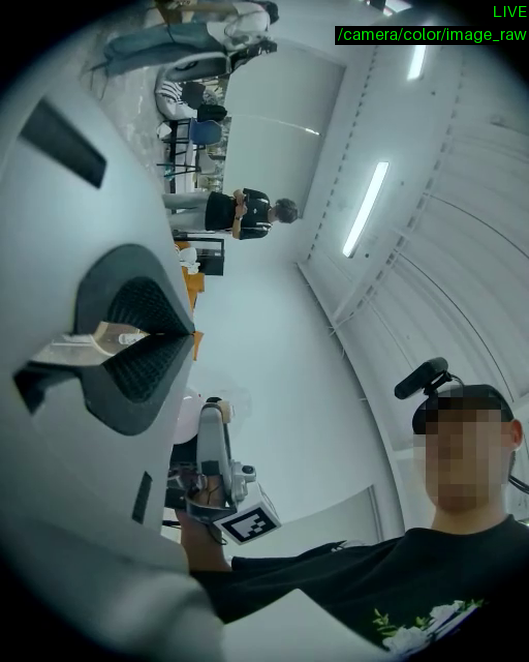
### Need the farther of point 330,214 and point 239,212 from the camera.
point 330,214

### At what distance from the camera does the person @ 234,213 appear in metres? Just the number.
1.4

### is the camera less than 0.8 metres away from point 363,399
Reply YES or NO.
NO

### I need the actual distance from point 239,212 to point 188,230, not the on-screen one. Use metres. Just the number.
0.6

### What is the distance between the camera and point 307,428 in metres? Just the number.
1.5

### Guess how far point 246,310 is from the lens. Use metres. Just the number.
2.5

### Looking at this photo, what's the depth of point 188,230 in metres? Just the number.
1.4

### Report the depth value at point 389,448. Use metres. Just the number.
1.3

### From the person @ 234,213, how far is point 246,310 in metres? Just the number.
1.4

